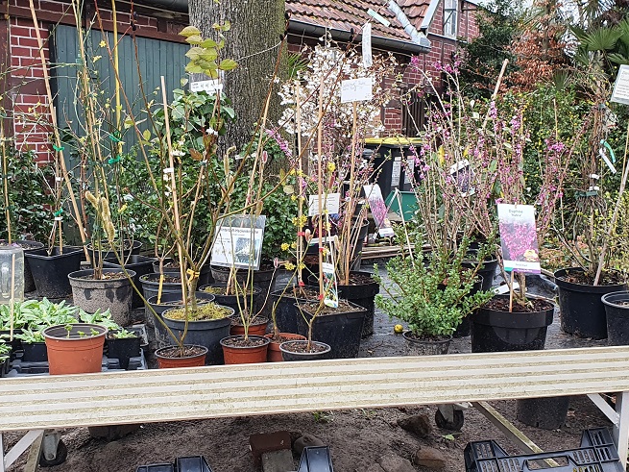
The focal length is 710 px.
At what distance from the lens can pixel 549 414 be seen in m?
3.26

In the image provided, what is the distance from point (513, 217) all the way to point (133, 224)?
6.69 ft

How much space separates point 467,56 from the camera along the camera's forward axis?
13.0 meters

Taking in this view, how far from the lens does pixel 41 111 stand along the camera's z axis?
566cm

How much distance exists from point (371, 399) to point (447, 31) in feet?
39.1

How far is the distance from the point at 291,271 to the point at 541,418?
136 centimetres

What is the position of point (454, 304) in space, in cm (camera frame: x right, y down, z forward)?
(54, 26, 277)

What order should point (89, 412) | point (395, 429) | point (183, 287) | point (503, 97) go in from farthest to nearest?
1. point (503, 97)
2. point (395, 429)
3. point (183, 287)
4. point (89, 412)

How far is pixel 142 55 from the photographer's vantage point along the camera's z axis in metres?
6.37

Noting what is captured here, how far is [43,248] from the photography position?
12.2 ft

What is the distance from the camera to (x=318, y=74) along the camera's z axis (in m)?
4.65

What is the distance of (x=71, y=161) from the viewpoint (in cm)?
579

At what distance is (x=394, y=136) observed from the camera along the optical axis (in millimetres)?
7123

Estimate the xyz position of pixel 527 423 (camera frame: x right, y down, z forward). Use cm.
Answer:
(99, 87, 334)

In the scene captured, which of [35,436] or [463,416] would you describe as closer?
[35,436]

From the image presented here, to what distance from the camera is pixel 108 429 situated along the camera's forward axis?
3.53 metres

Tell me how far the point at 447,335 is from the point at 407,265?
1.48ft

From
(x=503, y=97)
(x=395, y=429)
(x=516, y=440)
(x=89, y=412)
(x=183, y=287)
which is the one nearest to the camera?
(x=89, y=412)

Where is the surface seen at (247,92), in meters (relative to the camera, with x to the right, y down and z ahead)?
(-0.42, -0.88, 4.38)

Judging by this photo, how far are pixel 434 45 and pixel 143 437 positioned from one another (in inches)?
394

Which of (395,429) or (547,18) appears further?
(547,18)

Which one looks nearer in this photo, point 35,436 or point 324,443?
point 35,436

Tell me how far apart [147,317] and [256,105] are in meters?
1.87
